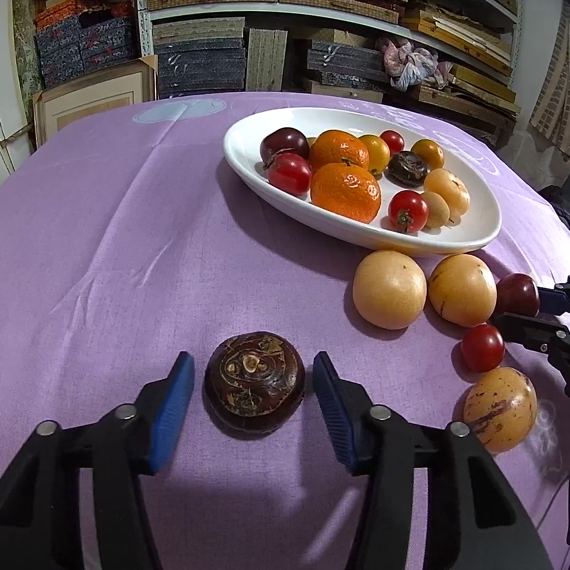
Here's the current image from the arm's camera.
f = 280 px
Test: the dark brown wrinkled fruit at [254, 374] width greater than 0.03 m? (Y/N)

Y

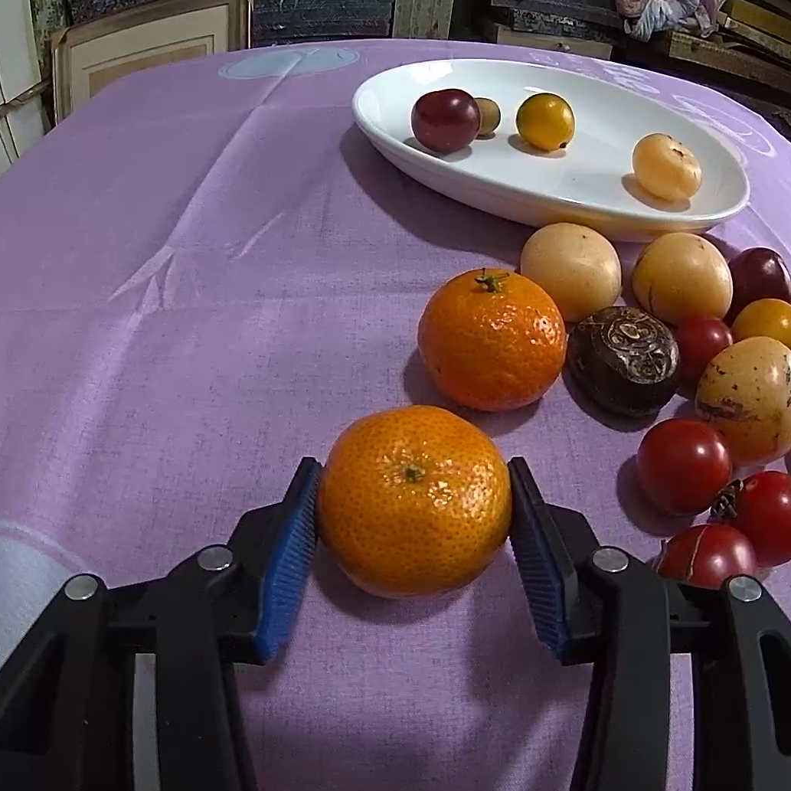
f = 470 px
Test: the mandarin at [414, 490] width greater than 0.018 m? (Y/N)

Y

